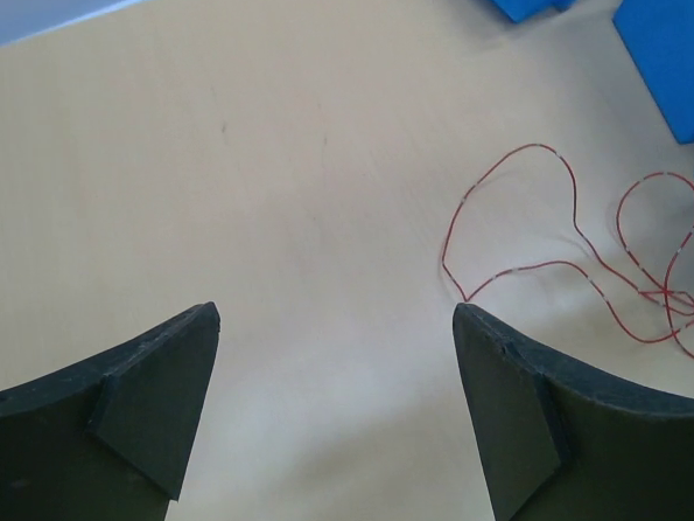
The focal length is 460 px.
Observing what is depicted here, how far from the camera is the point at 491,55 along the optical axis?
1.204 feet

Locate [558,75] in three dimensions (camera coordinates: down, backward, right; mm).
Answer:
(-147, -358, 168)

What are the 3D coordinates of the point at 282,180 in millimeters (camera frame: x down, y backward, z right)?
(-58, -336, -47)

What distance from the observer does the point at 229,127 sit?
0.353 m

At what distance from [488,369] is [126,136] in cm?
33.9

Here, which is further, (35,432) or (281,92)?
(281,92)

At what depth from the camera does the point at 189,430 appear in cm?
12.6

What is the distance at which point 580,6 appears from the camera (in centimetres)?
38.0

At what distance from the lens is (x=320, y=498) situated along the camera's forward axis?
0.266 meters

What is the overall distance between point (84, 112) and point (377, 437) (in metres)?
0.331

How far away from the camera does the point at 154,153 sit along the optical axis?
348 mm

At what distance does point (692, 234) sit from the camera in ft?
1.020

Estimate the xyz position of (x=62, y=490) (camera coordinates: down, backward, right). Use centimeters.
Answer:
(3.6, -7.2, -4.5)

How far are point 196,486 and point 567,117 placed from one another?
0.363m

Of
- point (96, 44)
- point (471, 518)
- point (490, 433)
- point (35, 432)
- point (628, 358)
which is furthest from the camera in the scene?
point (96, 44)

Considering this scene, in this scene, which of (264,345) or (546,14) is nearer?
(264,345)

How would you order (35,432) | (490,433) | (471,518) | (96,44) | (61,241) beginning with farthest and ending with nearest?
(96,44) → (61,241) → (471,518) → (490,433) → (35,432)

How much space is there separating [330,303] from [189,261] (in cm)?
10.3

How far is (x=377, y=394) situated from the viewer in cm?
28.4

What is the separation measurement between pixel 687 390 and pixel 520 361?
26.1 cm

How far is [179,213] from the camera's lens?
0.330m

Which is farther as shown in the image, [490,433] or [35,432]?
[490,433]

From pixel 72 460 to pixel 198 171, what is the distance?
0.292 meters
